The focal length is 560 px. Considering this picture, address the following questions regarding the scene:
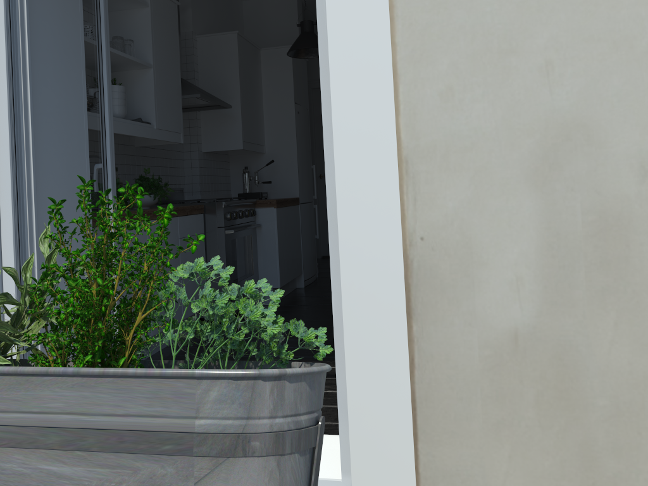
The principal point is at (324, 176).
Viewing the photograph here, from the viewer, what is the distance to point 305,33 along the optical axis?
4.82 metres

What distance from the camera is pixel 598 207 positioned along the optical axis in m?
1.34

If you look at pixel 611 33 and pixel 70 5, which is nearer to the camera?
pixel 611 33

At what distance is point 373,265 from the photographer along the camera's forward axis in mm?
1537

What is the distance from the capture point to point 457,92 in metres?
1.41

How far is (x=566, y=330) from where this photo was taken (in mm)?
1349

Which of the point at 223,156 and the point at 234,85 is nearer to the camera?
the point at 234,85

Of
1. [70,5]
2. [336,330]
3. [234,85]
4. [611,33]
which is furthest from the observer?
[70,5]

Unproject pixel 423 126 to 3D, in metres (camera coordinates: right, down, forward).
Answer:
(0.25, -0.13, 1.42)

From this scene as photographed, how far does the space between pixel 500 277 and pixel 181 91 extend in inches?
127

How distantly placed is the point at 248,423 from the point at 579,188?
111 centimetres

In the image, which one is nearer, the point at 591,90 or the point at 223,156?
the point at 591,90

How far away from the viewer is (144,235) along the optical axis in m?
3.22

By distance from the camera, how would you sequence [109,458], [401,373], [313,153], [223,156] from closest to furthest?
[109,458]
[401,373]
[223,156]
[313,153]

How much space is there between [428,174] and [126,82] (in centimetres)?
287

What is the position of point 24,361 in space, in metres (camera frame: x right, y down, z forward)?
(-0.38, 0.24, 0.72)

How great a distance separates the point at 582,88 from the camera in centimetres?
135

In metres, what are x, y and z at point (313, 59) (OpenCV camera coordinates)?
(-0.15, -1.62, 7.74)

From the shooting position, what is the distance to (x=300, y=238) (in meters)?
5.39

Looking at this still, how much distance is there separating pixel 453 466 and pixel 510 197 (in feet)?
2.27

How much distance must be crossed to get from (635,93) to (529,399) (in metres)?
0.78

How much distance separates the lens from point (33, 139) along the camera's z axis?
2.01 m

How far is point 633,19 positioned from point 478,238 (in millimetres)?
636
